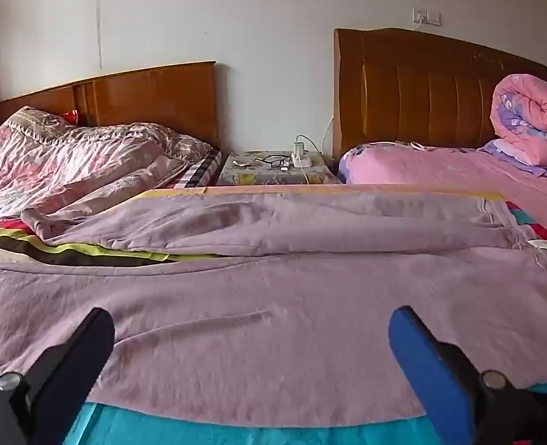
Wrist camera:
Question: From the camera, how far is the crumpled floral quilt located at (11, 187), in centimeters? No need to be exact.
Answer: Somewhere near 117 cm.

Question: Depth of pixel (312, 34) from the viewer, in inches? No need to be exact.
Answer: Estimated at 60 in.

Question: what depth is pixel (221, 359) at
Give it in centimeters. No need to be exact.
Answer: It's about 29 cm away.

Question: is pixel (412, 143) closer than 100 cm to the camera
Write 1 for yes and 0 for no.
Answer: 0

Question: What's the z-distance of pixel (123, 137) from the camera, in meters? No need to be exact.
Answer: Its depth is about 1.44 m.

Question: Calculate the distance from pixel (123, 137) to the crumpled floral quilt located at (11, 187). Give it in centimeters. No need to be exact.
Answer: Roughly 61 cm.

